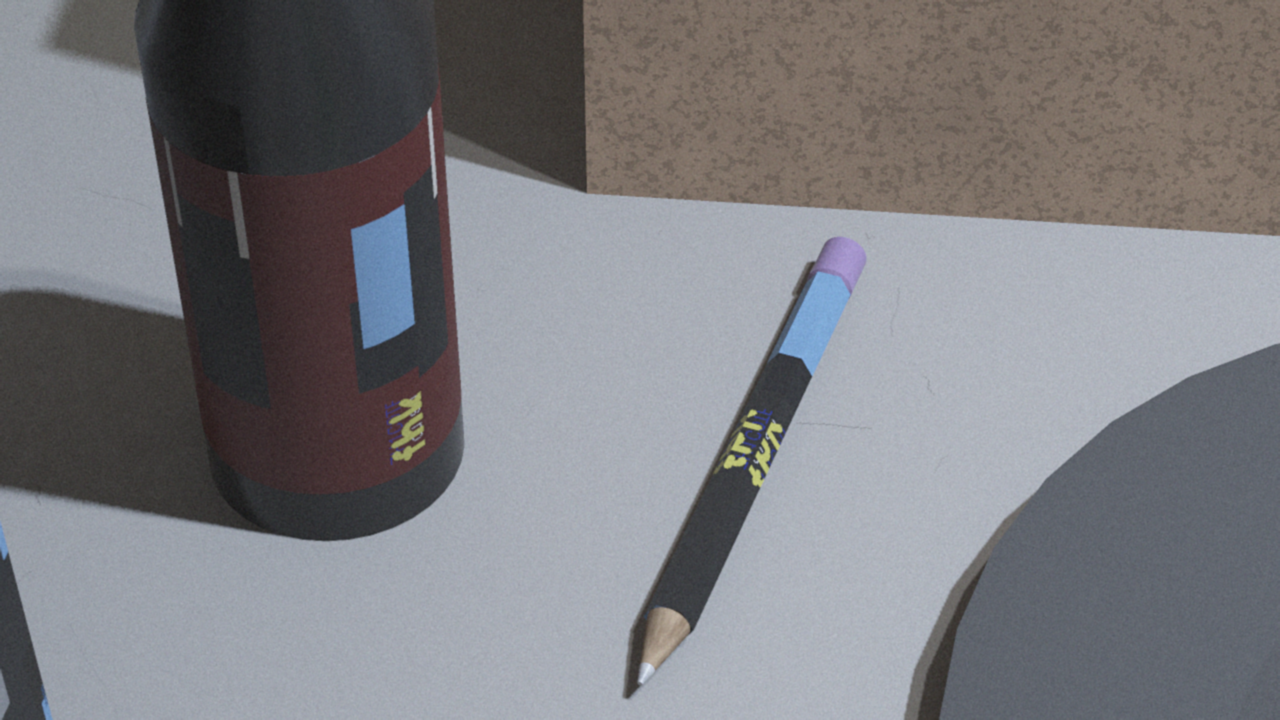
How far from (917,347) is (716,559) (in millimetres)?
87

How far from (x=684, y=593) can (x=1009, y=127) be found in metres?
0.151

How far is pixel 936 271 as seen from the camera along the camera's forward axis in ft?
1.986

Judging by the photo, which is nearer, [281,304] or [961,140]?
[281,304]

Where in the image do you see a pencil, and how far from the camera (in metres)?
(749,454), 0.548 metres

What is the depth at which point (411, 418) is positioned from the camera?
0.529 meters

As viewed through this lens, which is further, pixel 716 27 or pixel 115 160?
pixel 115 160

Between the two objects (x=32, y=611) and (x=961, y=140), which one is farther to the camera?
(x=961, y=140)

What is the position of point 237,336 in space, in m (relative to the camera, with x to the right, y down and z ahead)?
(-0.080, -0.005, 0.506)

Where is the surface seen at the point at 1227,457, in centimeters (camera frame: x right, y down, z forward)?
(12.6, 2.1, 54.4)

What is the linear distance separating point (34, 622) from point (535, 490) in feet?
0.360

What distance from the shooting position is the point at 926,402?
57.4 cm

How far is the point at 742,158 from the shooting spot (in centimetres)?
61.3

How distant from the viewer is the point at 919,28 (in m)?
0.581

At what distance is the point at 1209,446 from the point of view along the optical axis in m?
0.546

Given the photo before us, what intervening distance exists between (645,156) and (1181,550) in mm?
168

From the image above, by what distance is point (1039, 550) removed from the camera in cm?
52.3

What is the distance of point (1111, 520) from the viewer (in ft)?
1.740
